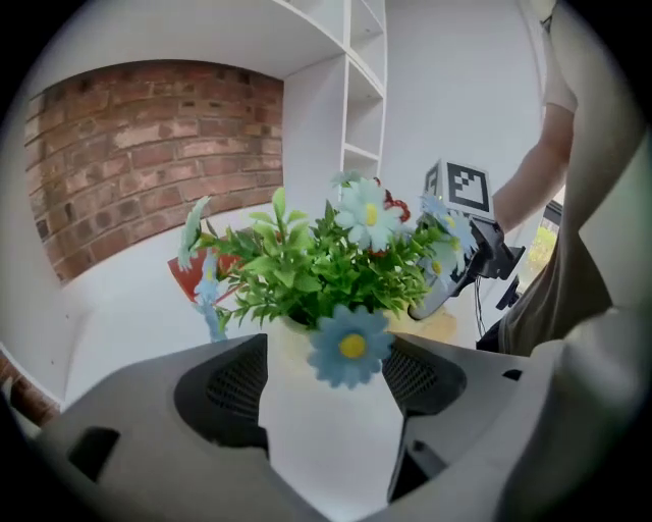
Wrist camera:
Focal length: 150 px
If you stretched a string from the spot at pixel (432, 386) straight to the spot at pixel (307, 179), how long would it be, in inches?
around 19.5in
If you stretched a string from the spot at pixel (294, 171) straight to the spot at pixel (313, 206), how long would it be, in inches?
around 5.2in
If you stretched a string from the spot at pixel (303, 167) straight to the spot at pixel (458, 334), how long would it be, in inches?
around 21.3in
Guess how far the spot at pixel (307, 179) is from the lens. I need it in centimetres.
around 43.1cm
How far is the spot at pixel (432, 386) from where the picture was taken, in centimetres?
around 4.2cm
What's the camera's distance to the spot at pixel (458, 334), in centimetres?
around 18.4cm
